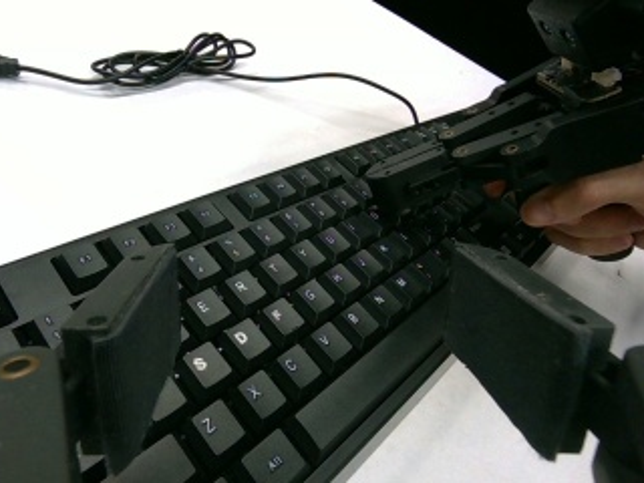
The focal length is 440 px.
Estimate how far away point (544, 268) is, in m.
0.289
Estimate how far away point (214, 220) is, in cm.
19.8
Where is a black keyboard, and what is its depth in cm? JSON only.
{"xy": [310, 282], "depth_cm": 19.1}
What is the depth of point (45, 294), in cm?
15.4
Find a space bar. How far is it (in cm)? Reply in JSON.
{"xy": [335, 413], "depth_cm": 15.5}
